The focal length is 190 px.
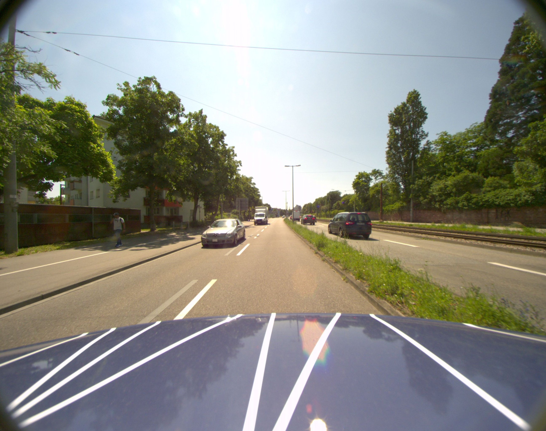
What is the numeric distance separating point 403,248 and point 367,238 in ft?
5.51

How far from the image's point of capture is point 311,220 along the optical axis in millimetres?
29336

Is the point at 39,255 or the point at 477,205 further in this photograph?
the point at 477,205

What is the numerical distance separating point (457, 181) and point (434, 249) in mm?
21345

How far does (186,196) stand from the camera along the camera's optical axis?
895 inches

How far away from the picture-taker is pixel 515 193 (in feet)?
59.2

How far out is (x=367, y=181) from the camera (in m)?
49.6

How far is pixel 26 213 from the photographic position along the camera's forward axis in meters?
9.88

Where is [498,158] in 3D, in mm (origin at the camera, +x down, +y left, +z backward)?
(-7145, -27114, -23203)

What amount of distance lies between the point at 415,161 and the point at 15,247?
44554 mm

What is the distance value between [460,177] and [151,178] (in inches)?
1370

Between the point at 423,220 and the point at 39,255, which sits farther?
the point at 423,220

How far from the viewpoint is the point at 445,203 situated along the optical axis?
25.7 meters

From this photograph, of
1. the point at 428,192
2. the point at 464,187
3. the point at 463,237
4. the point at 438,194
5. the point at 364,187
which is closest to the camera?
the point at 463,237

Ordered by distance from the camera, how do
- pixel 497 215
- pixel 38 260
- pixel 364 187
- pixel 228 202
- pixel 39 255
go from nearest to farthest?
pixel 38 260, pixel 39 255, pixel 497 215, pixel 364 187, pixel 228 202

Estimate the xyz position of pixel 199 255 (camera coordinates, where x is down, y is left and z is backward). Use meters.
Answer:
(1.65, 3.25, -8.36)

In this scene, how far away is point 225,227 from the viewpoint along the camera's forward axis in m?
12.9

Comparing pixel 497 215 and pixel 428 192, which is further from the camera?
pixel 428 192

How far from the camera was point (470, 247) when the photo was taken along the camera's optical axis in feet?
31.5

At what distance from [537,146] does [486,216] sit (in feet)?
25.1

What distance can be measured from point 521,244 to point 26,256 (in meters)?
23.5

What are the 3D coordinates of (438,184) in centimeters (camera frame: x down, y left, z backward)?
(-473, -2362, -2750)

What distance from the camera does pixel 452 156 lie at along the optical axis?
41.8 meters
